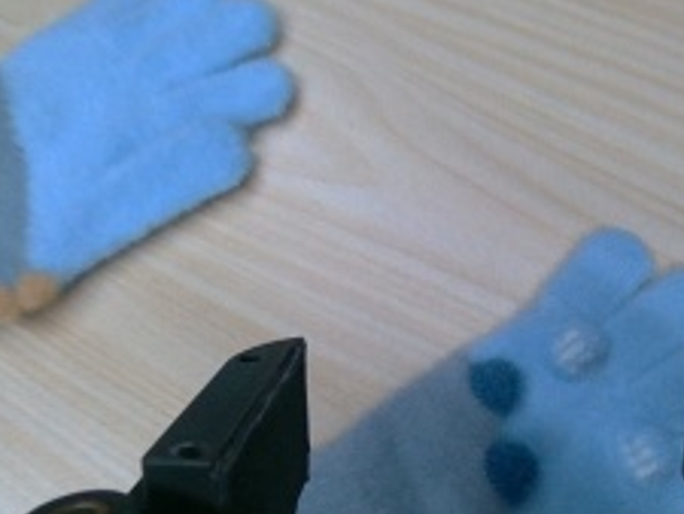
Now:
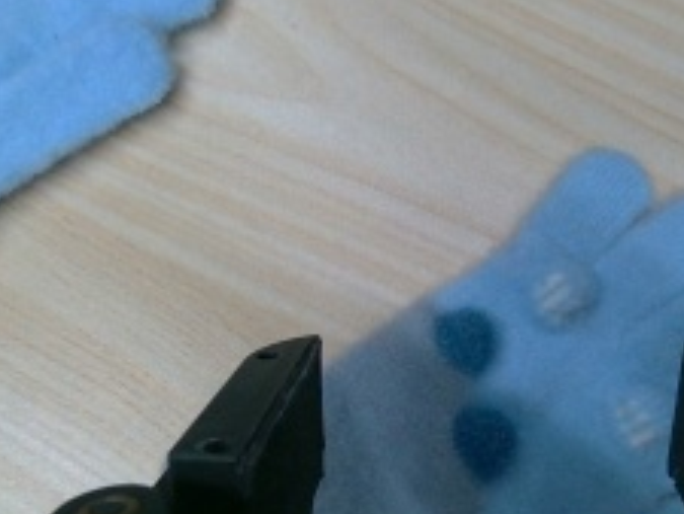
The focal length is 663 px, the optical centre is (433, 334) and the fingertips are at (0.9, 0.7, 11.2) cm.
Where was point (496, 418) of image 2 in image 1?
[521, 450]
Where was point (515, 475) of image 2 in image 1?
[537, 502]
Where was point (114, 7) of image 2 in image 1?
[204, 108]
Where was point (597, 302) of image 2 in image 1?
[607, 355]
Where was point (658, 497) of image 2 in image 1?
out of view
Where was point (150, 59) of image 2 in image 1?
[232, 150]
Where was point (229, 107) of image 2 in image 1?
[295, 190]
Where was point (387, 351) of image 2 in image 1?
[428, 394]
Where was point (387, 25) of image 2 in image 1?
[429, 124]
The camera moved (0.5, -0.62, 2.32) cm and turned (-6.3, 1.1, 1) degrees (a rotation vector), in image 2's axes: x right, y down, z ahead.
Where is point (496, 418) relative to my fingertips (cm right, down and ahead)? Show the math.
Same point in image 1: (521, 450)
Lens distortion: small
Without the rotation = (521, 450) rotated by (6.3, -1.1, -1) degrees = (508, 374)
Parallax in y = 374 - 418 = -44 px
Pixels from centre = 374 - 334 = 40 px
Depth = (focal length * move down - pixels from centre * move ahead) / parallax = (663 * (-0.62) - 40 * 2.32) / (-44) = (-411.06 - 92.8) / (-44) = -503.86 / (-44) = 11.5 cm
Right of the camera = (x - centre x) * depth / focal length = (496 - 433) * 11.5 / 663 = 1.1 cm
Down from the camera = (y - centre y) * depth / focal length = (418 - 334) * 11.5 / 663 = 1.5 cm
From the fingertips = (right, down, depth) - fingertips = (1.1, 1.5, 11.5) - (0.9, 0.7, 11.2) = (0.2, 0.8, 0.3) cm
If I closed now, would that point be between the fingertips? yes
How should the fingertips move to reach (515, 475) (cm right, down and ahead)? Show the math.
Same point in image 1: (537, 502)
Lens distortion: small
Without the rotation = (537, 502) rotated by (6.3, -1.1, -1) degrees = (524, 424)
Parallax in y = 424 - 475 = -51 px
Pixels from centre = 424 - 334 = 90 px
Depth = (focal length * move down - pixels from centre * move ahead) / parallax = (663 * (-0.62) - 90 * 2.32) / (-51) = (-411.06 - 208.8) / (-51) = -619.86 / (-51) = 12.2 cm
Right of the camera = (x - centre x) * depth / focal length = (515 - 433) * 12.2 / 663 = 1.5 cm
Down from the camera = (y - centre y) * depth / focal length = (475 - 334) * 12.2 / 663 = 2.6 cm
From the fingertips = (right, down, depth) - fingertips = (1.5, 2.6, 12.2) - (0.9, 0.7, 11.2) = (0.6, 1.9, 1.0) cm
If I closed now, would that point be between the fingertips? no
